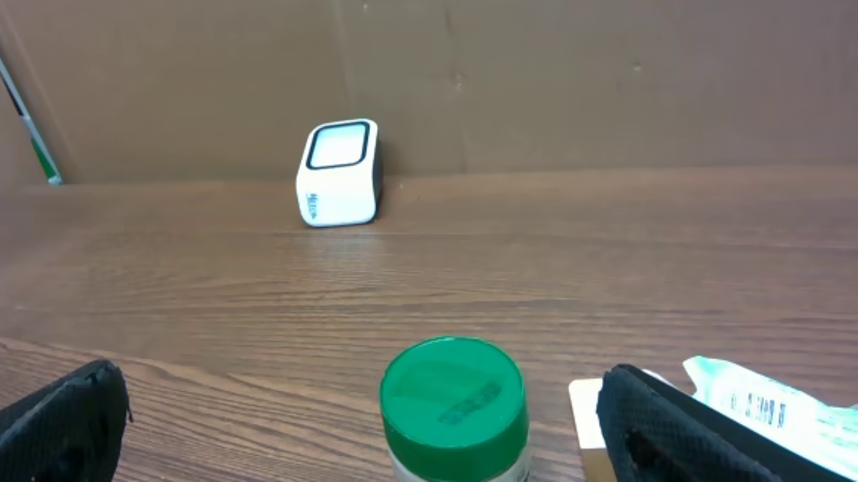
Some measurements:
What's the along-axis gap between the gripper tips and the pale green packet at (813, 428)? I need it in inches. Around 3.1 in.
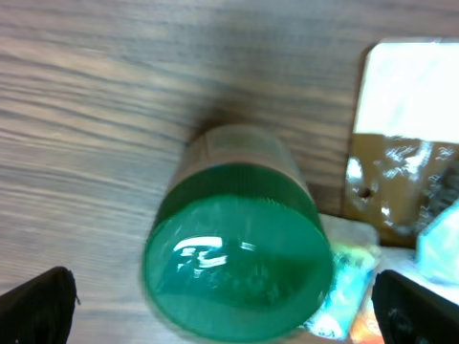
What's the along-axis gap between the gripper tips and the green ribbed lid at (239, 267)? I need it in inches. Around 0.3 in.
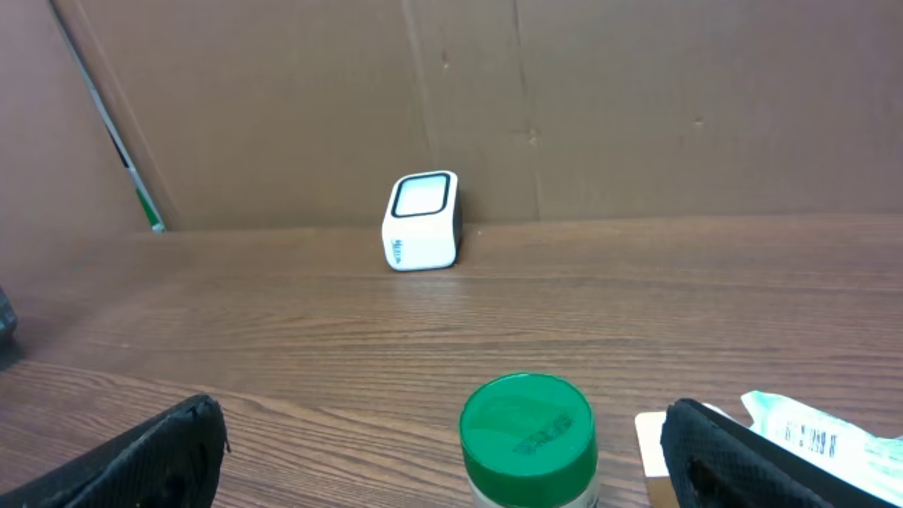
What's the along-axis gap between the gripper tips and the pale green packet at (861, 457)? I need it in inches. Around 3.1 in.
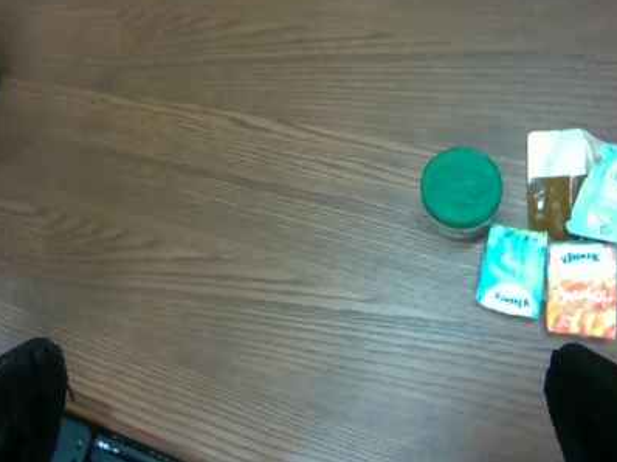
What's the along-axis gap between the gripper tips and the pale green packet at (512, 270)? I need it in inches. Around 11.5 in.
